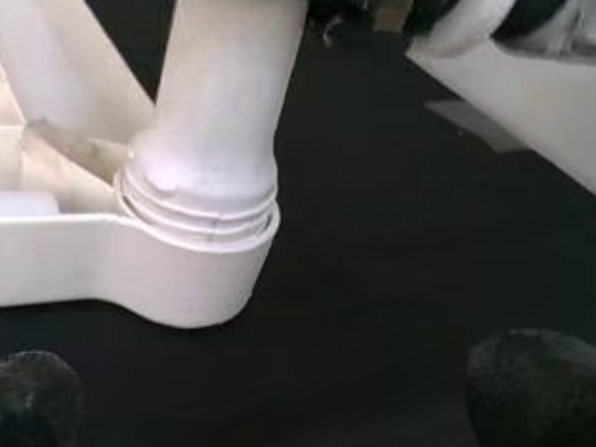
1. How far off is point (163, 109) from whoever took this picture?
10.3 in
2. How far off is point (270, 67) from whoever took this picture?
9.8 in
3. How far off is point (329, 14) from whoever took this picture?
9.4 in
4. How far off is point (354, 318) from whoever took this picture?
12.6 in
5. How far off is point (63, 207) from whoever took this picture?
10.6 in
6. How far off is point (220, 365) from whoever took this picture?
10.9 in
